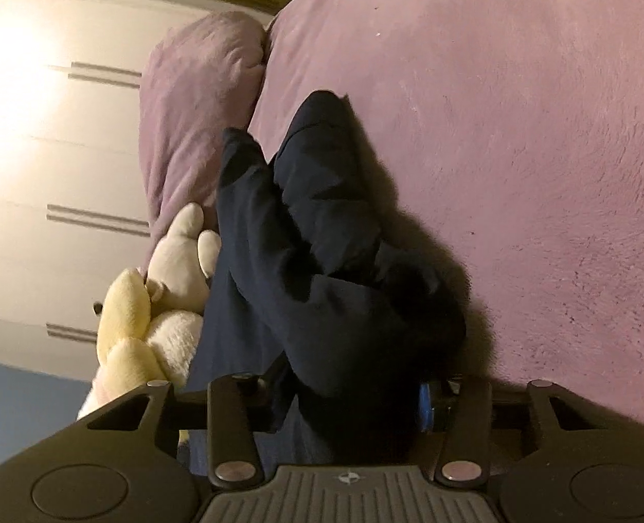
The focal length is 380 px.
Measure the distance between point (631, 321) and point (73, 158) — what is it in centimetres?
226.8

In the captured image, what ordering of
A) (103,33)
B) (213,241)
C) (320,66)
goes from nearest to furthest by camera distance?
1. (320,66)
2. (213,241)
3. (103,33)

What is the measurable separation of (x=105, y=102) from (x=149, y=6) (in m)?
0.549

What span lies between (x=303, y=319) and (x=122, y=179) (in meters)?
2.118

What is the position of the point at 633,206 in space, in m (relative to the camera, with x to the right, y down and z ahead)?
(0.069, -0.013, 0.064)

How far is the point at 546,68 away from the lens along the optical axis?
9.1cm

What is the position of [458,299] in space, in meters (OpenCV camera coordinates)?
(0.041, 0.011, 0.110)

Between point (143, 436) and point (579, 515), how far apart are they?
77 mm

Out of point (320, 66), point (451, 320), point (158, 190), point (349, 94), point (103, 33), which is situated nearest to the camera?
point (451, 320)

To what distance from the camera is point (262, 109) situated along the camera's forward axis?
54.4 centimetres

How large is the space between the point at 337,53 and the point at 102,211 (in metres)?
2.057

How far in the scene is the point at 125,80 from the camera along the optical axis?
164.8cm

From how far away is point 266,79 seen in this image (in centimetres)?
55.9

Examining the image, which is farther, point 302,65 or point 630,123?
point 302,65

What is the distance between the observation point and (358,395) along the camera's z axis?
0.104 m

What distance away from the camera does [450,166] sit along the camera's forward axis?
13.1 cm

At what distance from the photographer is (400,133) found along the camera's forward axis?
16.8 cm

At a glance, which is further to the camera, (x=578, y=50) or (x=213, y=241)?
(x=213, y=241)

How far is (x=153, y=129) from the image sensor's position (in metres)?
0.671

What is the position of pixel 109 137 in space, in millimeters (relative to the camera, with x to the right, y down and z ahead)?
(-1141, -660, 1752)

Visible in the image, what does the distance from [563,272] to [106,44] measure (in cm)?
218.2

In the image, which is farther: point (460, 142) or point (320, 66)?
point (320, 66)

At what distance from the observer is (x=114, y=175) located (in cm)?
184.4
